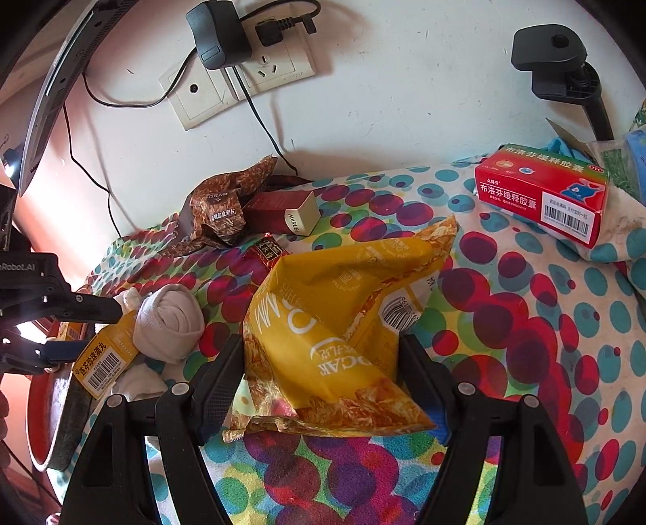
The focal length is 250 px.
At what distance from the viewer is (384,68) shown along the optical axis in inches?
6.58

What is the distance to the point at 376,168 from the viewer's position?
0.251 meters

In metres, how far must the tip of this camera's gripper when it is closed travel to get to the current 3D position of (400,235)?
0.093

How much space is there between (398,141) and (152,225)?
1.357ft

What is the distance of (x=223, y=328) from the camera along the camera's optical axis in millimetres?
164

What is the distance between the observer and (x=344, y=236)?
0.192 meters

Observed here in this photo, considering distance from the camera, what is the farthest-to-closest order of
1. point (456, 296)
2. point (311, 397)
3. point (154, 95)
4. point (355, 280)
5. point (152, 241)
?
point (152, 241)
point (154, 95)
point (456, 296)
point (355, 280)
point (311, 397)

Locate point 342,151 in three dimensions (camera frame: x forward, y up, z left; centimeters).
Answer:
(24.3, 12.7, -1.6)

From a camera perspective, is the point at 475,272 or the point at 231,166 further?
the point at 231,166

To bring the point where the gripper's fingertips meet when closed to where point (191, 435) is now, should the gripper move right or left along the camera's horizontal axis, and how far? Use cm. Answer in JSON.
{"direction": "left", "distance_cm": 4.0}

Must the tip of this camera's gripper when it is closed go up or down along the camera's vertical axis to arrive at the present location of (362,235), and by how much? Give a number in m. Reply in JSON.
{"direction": "up", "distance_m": 0.063}

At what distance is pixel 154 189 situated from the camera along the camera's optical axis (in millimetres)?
297

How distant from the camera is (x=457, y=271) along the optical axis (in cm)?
16.2

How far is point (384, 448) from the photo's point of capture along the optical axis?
0.101m

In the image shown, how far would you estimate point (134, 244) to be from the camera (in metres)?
0.347

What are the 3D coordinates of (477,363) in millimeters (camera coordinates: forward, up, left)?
(117, -55, -88)

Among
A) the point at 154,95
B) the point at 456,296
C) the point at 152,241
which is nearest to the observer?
the point at 456,296

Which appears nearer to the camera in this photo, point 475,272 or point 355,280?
point 355,280

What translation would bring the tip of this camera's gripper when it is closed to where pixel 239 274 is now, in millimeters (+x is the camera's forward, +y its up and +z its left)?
(68, 32, 75)

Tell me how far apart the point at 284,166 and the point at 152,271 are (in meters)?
0.212

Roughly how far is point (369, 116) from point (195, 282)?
0.234 meters

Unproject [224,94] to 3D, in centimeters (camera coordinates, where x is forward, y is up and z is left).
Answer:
(19.1, 18.1, 10.6)

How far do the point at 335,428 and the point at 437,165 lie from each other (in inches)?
10.14

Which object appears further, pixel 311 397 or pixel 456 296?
pixel 456 296

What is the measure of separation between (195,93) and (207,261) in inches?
7.39

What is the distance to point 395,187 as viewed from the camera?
0.217 m
